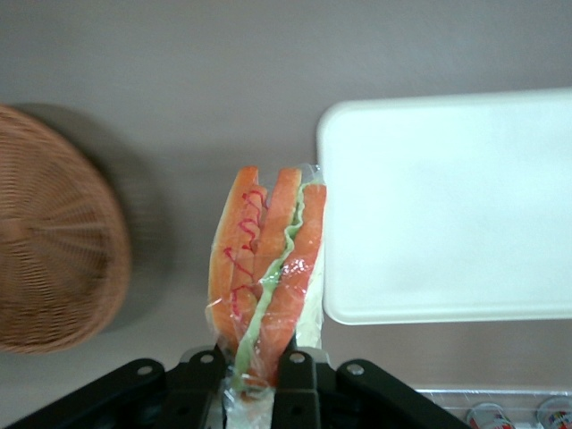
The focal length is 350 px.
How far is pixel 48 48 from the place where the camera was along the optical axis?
362 mm

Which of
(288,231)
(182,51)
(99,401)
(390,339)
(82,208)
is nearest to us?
(99,401)

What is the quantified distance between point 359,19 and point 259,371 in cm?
34.5

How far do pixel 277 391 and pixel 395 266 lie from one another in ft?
1.13

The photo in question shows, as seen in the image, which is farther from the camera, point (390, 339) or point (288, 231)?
point (390, 339)

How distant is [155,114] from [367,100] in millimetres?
228

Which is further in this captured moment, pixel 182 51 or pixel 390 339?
pixel 390 339

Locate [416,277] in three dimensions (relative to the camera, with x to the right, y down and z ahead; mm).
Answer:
(153, 70, 415)

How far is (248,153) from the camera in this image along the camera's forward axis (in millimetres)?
384

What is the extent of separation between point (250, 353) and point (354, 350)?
36.6cm

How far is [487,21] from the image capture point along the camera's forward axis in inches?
13.28

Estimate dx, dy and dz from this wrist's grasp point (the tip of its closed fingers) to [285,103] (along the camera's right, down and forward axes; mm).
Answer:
(9, -175, 204)

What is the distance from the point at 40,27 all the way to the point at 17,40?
0.03m

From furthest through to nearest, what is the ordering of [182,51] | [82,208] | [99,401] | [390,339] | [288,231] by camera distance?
[390,339] > [82,208] > [182,51] > [288,231] > [99,401]

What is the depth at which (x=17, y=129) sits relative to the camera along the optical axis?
1.137ft

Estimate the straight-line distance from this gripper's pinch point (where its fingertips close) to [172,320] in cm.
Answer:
32.8

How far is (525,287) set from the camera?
413 millimetres

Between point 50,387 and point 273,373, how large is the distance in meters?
0.54

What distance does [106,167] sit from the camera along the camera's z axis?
0.40 meters

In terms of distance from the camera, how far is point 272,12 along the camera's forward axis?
343 millimetres

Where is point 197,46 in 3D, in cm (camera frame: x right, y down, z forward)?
(-9.4, -17.8, 35.5)

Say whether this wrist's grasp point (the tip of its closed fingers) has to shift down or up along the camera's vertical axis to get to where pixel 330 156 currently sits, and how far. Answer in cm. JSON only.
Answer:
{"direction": "up", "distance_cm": 12.1}

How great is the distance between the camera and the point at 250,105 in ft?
1.21

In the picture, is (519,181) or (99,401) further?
(519,181)

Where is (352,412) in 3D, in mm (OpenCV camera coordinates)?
(19, 58, 104)

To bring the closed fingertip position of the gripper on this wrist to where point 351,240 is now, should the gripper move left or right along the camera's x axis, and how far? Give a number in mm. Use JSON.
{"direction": "right", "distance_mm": 86}

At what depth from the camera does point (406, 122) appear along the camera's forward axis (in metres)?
0.37
